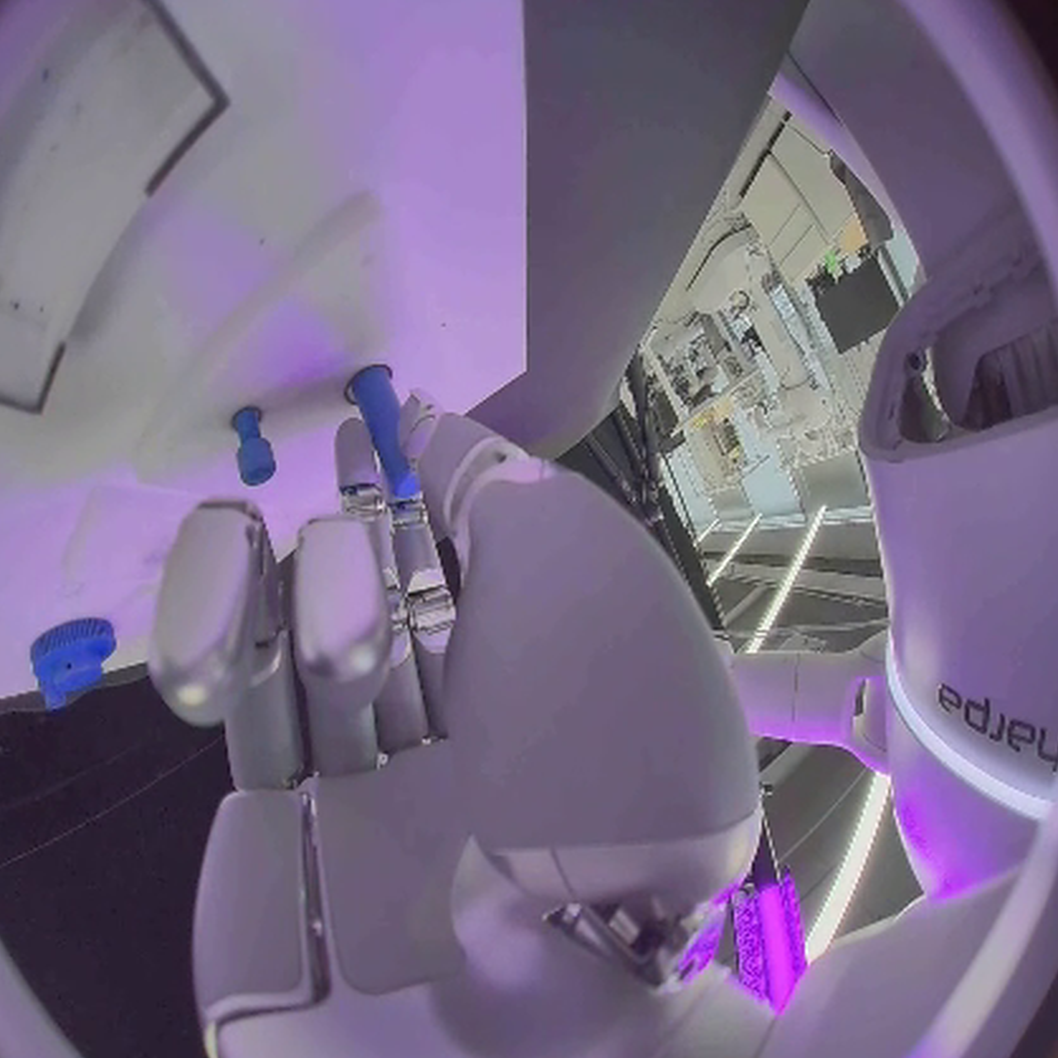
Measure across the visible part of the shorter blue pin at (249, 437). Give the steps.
True size ≈ 2.4 cm
Edges: (242, 409), (261, 485)
Size in pixels = √((261 − 242)² + (485 − 409)²) = 78 px
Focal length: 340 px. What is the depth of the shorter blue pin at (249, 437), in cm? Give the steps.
Distance = focal length × true size ÷ size in pixels = 340 × 2.4 ÷ 78 = 10.5 cm
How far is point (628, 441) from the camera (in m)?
0.713
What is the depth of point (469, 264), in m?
0.119
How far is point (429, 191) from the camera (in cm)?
8.2
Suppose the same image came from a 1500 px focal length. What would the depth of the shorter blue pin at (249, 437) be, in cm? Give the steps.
Distance = focal length × true size ÷ size in pixels = 1500 × 2.4 ÷ 78 = 46.2 cm
